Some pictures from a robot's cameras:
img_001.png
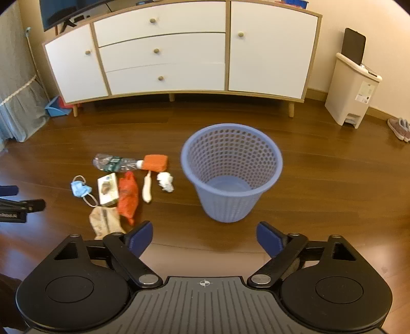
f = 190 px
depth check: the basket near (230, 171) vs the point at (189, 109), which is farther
The point at (189, 109)
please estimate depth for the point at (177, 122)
35.0 inches
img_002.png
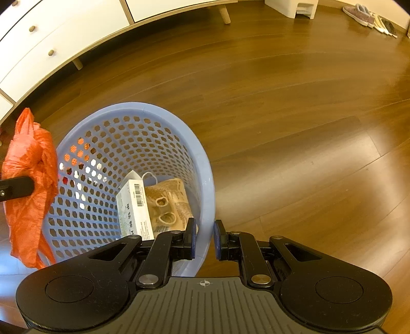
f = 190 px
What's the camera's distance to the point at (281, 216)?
14.3 inches
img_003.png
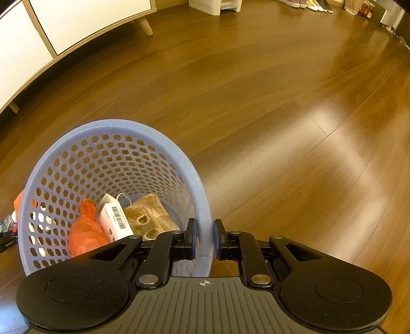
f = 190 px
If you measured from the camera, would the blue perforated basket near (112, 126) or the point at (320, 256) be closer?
The point at (320, 256)
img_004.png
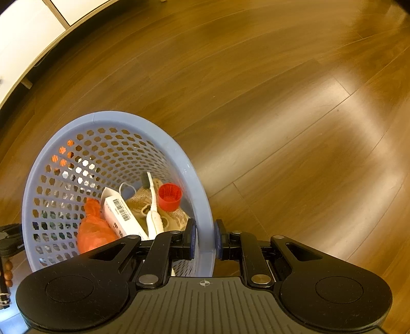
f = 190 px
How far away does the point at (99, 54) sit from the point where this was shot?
17.4 inches
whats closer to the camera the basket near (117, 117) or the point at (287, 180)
The basket near (117, 117)
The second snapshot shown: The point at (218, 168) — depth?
16.0 inches
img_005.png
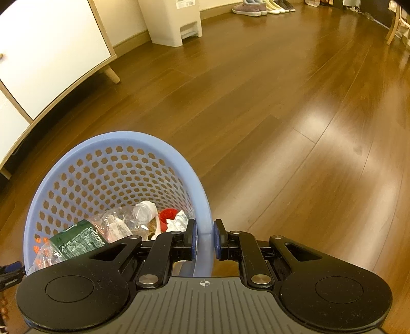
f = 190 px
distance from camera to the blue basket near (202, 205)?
5.2 inches
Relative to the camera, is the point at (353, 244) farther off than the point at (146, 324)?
Yes
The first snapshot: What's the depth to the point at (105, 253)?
3.1 inches
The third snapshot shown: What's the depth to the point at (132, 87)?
18.6 inches
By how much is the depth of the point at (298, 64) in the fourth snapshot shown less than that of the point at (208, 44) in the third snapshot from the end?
5.9 inches
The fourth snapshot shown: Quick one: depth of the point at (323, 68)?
15.0 inches
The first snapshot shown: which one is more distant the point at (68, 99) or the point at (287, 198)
The point at (68, 99)
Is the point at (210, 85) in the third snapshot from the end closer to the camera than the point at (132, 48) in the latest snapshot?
Yes
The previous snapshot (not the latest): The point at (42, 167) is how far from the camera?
5.8 inches
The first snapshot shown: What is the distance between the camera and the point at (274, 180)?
14.9 inches
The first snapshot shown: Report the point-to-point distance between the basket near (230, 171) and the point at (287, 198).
8.6 inches
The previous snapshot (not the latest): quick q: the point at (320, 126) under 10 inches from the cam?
No
